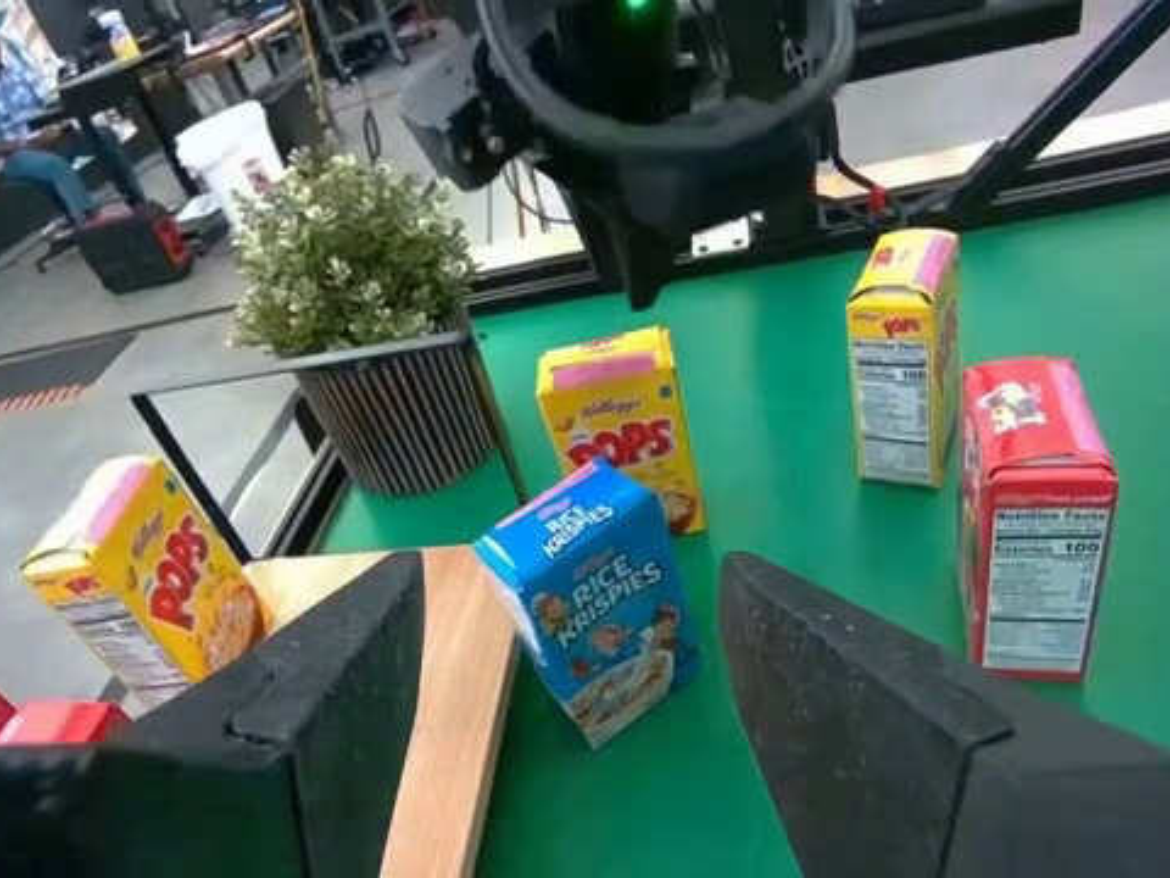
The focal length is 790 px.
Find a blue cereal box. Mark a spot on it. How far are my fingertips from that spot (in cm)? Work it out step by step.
Where the fingertips would meet: at (574, 584), depth ≈ 11.0 cm
Blue cereal box: at (578, 552), depth ≈ 32.2 cm
Forward = object depth - fingertip depth = 32.2 - 11.0 = 21.2 cm
Right of the fingertips ≈ 2.1 cm
Down from the fingertips ≈ 2.4 cm
Straight-line distance = √(forward² + right² + down²) = √(21.2² + 2.1² + 2.4²) = 21.4 cm
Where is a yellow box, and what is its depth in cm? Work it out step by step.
Position in the image: (610, 403)
Edge pixels: (559, 452), (683, 427)
Size in pixels = √((683 - 559)² + (452 - 427)²) = 126 px
Real size ≈ 6.8 cm
Distance from the camera = focal length · real size / size in pixels = 790 · 6.8 / 126 = 42.6 cm
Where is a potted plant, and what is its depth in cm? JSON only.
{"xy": [352, 245], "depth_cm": 48.7}
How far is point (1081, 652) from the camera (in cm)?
32.2
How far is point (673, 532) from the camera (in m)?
0.472
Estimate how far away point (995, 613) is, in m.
0.323
